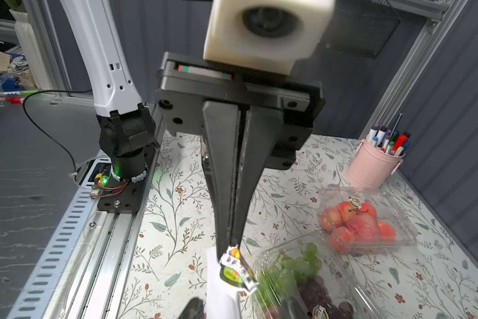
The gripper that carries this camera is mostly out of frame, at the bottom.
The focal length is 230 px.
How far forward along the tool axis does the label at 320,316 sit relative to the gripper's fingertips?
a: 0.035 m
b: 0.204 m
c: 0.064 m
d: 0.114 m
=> d: 0.114 m
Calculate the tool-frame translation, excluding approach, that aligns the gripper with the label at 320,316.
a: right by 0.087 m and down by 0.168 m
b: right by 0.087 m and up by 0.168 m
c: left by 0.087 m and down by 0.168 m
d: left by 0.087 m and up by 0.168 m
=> a: right by 0.087 m and down by 0.168 m
